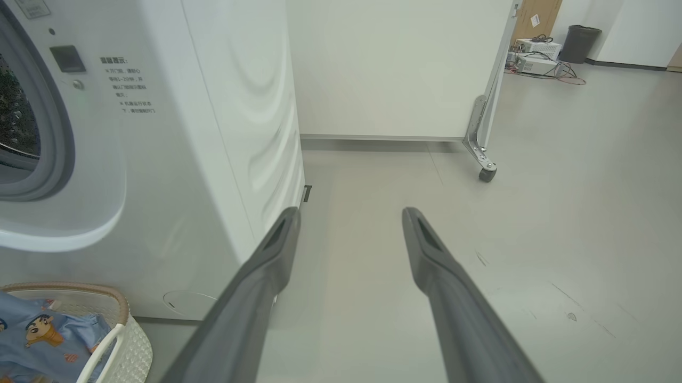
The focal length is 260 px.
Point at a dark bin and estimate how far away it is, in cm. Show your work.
Position in the image: (583, 35)
Opposite edges: (565, 39), (591, 48)
Size in pixels = sqrt((591 - 565)^2 + (48 - 39)^2) = 28 px
Real size: about 29.5 cm
Distance from the camera = focal length * real size / size in pixels = 260 * 29.5 / 28 = 273.9 cm
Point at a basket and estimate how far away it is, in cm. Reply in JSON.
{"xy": [83, 299], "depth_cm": 40.3}
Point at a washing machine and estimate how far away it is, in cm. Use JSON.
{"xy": [152, 180], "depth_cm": 25.3}
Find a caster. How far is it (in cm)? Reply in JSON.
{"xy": [486, 174], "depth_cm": 81.8}
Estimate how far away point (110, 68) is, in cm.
18.8
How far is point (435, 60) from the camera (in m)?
0.769
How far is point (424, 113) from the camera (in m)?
0.869
